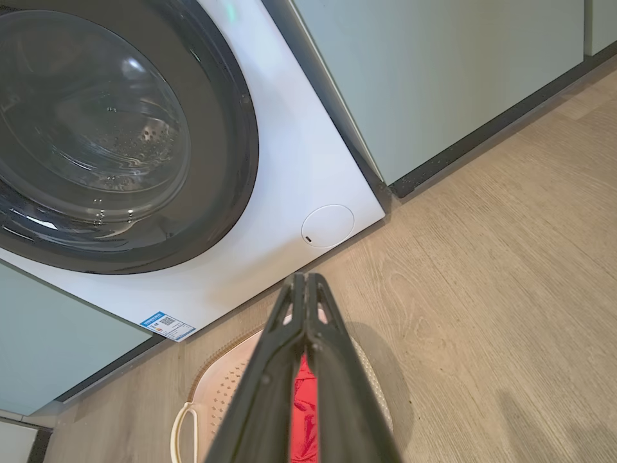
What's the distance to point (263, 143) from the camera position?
~0.511 meters
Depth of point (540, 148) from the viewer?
~0.610 meters
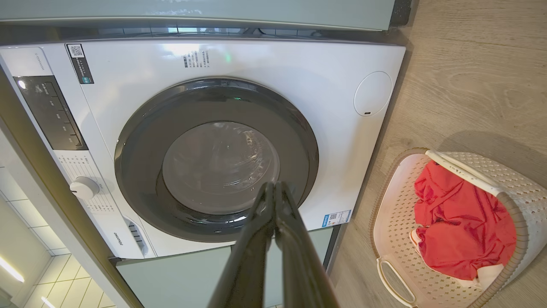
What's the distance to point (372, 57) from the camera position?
~0.496 meters
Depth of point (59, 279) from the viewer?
~1.448 meters
